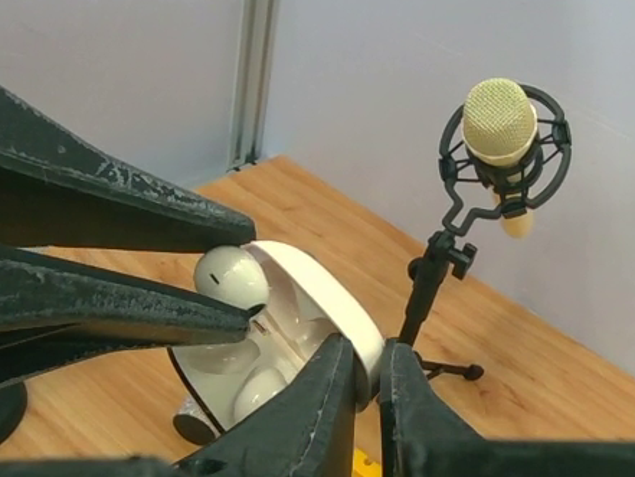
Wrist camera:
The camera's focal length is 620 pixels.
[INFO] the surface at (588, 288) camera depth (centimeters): 64.1
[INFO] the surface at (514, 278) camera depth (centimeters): 69.8
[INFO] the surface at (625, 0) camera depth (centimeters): 52.3
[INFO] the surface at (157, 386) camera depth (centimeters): 54.0
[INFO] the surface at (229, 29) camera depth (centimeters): 78.2
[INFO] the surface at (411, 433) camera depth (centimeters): 8.5
